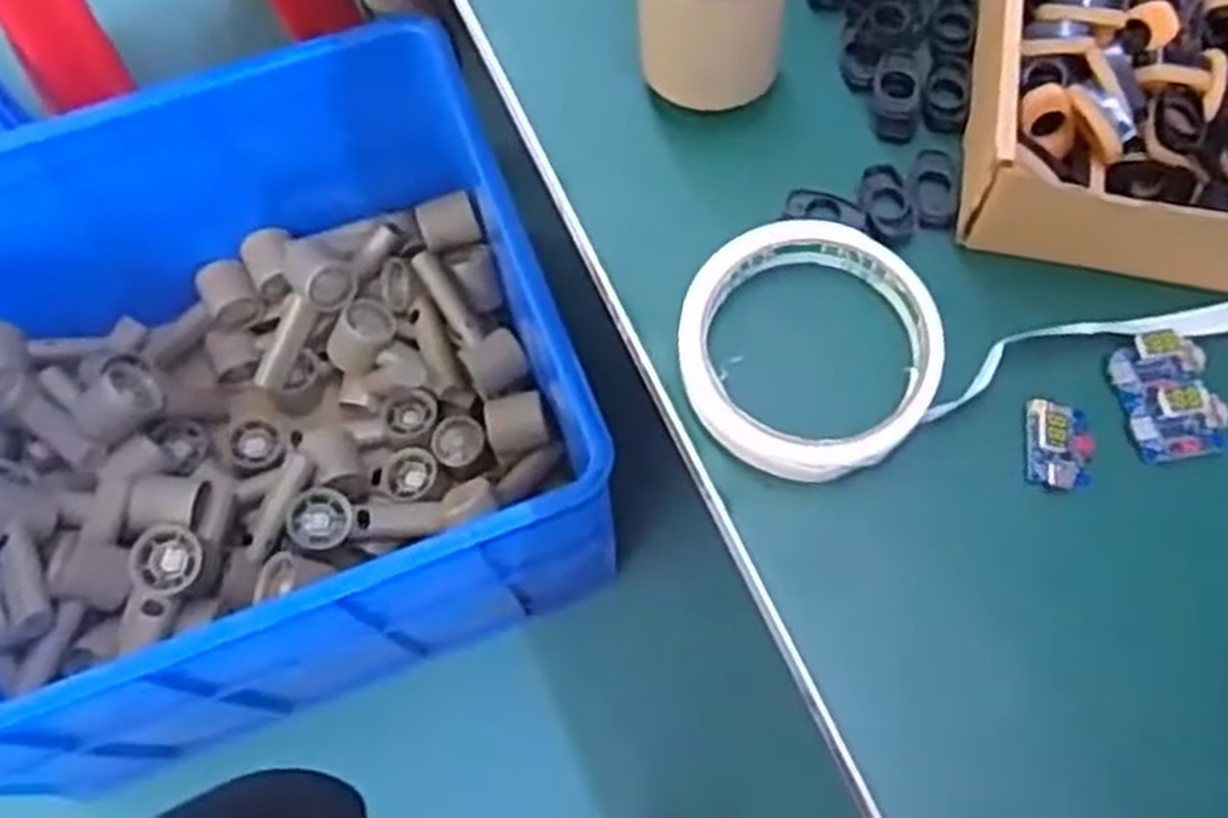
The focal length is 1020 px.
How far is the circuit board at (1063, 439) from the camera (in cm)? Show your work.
Edge pixels: (1056, 401), (1056, 491)
True size ~ 3.1 cm
Size in pixels = 491 - 401 = 90 px
Distance from the camera = focal length * true size / size in pixels = 1020 * 3.1 / 90 = 35.1 cm
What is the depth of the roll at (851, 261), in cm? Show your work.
Edge pixels: (676, 351), (946, 351)
True size ~ 9.7 cm
Size in pixels = 946 - 676 = 270 px
Distance from the camera = focal length * true size / size in pixels = 1020 * 9.7 / 270 = 36.6 cm
